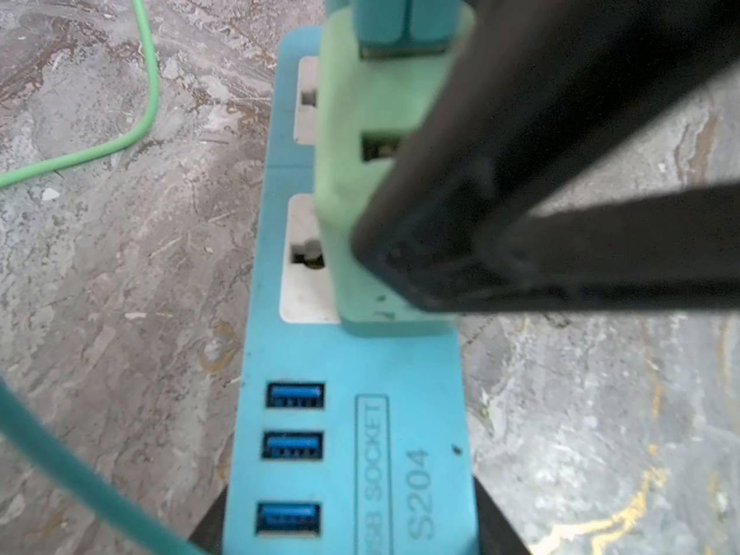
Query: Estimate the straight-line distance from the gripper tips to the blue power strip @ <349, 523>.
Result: 2.6 cm
